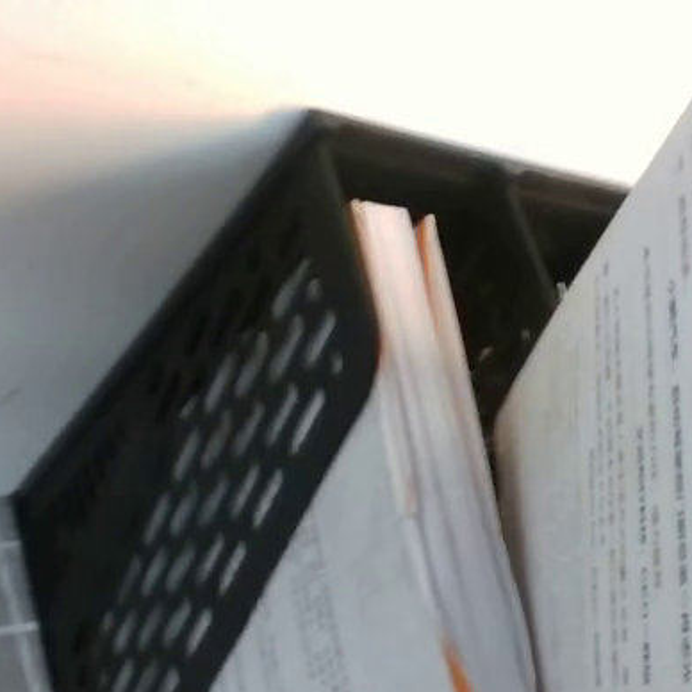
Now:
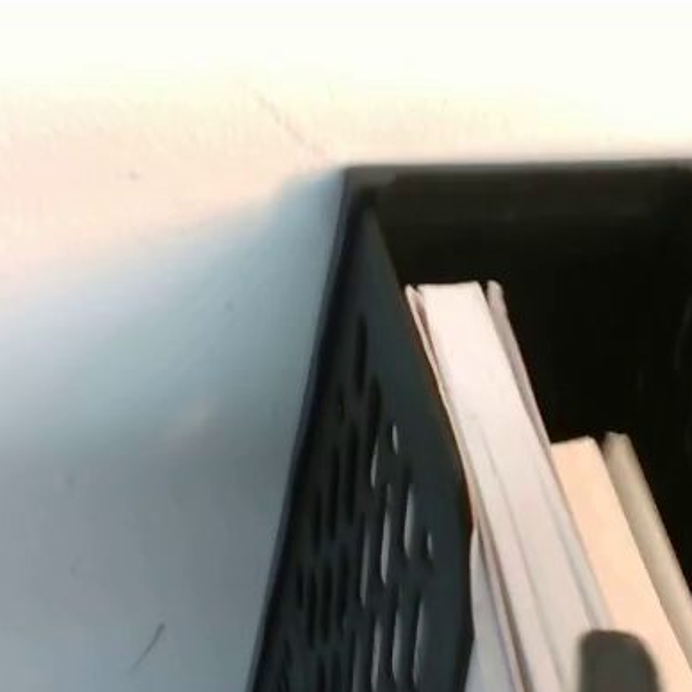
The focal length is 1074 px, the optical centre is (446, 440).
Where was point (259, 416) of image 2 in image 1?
[173, 252]
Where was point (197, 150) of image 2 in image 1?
[225, 75]
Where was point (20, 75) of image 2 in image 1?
out of view
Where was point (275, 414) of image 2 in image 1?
[184, 253]
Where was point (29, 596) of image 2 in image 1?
out of view
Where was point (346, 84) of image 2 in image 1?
[337, 65]
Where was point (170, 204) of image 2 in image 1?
[190, 102]
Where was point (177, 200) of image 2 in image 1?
[196, 101]
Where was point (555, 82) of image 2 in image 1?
[456, 97]
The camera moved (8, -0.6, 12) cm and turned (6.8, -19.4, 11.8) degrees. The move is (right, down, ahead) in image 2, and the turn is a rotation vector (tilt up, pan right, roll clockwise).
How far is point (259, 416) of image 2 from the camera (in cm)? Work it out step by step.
Match in image 1: (173, 252)
Lens distortion: small
Without the rotation = (173, 252) rotated by (-6.8, 19.4, -11.8) degrees = (523, 406)
Shift in x = 523 - 259 = 264 px
Pixels from centre = 523 - 446 = 77 px
Depth = (focal length * move right - pixels from centre * move ahead) / shift = (1074 * 8 - 77 * 12) / 264 = (8592 - 924) / 264 = 7668 / 264 = 29.0 cm
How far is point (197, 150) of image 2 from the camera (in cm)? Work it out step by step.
Match in image 1: (225, 75)
Lens distortion: small
Without the rotation = (225, 75) rotated by (-6.8, 19.4, -11.8) degrees = (538, 232)
Shift in x = 538 - 197 = 341 px
Pixels from centre = 538 - 446 = 92 px
Depth = (focal length * move right - pixels from centre * move ahead) / shift = (1074 * 8 - 92 * 12) / 341 = (8592 - 1104) / 341 = 7488 / 341 = 22.0 cm
